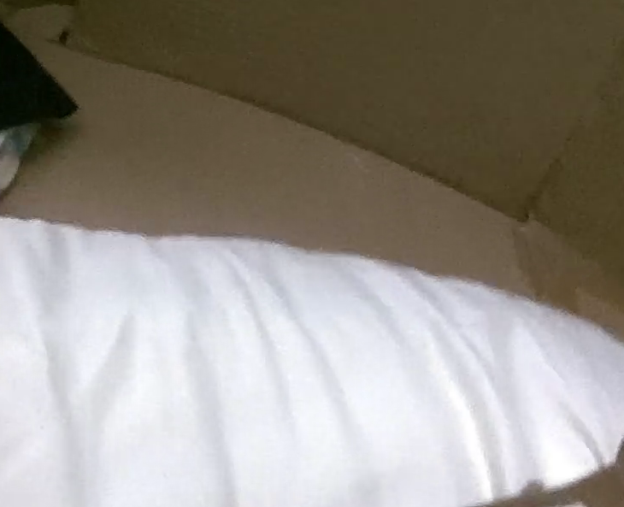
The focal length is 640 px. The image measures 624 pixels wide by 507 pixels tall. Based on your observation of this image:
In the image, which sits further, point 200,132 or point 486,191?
point 486,191

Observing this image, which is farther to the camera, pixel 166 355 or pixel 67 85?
pixel 67 85

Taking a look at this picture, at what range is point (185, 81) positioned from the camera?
354 millimetres

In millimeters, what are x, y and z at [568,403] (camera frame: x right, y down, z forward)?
(106, 55, 239)

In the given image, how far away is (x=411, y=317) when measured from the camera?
0.230 metres

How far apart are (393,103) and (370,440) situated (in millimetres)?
246

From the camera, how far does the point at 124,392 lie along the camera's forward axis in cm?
16.0

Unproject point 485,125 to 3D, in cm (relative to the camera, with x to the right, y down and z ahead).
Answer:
(10.7, -8.2, 37.8)

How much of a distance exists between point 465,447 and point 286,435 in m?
0.064

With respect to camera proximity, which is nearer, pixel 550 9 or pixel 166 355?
pixel 166 355

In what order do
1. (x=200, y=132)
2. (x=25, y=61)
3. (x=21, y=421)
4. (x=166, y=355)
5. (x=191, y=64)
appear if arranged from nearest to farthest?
(x=21, y=421), (x=166, y=355), (x=25, y=61), (x=200, y=132), (x=191, y=64)

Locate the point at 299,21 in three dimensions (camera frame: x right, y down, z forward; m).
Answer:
(-0.002, -0.136, 0.353)

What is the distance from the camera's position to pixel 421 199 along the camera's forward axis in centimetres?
35.0

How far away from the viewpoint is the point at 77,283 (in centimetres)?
18.1

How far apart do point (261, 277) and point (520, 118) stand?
23.3 cm

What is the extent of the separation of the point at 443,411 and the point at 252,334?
68mm

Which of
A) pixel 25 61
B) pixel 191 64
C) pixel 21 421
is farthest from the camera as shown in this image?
pixel 191 64

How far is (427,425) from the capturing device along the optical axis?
0.198 metres

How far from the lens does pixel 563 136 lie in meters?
0.371

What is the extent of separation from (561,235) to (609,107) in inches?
3.56

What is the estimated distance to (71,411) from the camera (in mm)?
149

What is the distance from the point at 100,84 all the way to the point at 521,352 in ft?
0.812

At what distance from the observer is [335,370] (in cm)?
19.8
